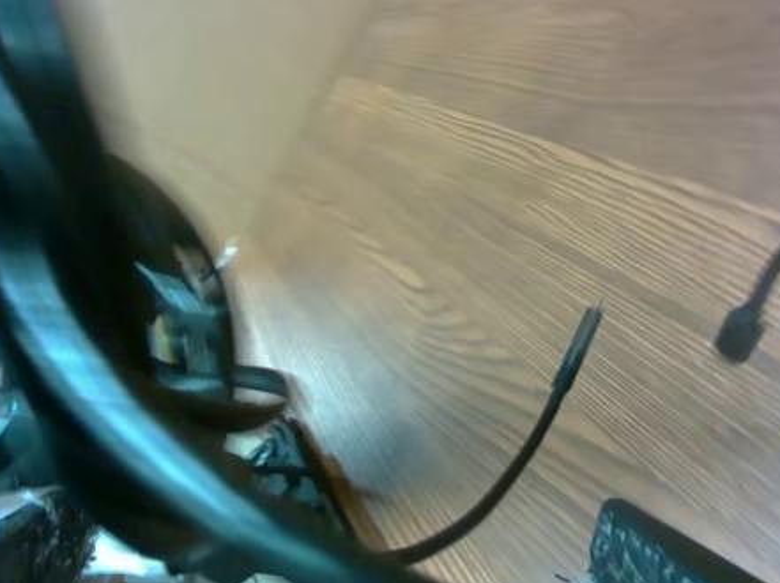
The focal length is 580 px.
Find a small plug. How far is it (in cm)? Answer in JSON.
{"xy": [740, 333], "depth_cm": 32.3}
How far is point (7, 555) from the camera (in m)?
0.071
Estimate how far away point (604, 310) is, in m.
0.392
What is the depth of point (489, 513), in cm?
40.4
